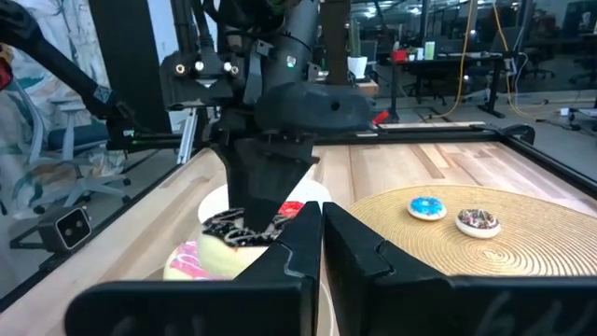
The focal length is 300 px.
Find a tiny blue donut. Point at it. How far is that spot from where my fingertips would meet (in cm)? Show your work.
Where the fingertips would meet: pixel (327, 219), depth ≈ 10.9 cm
Tiny blue donut: pixel (425, 208), depth ≈ 41.9 cm
Forward = object depth − fingertip depth = 41.9 − 10.9 = 31.0 cm
Right of the fingertips ≈ 16.6 cm
Down from the fingertips ≈ 3.7 cm
Straight-line distance = √(forward² + right² + down²) = √(31.0² + 16.6² + 3.7²) = 35.4 cm
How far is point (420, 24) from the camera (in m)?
3.76
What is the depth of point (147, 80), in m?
2.90
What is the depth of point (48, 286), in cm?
34.0
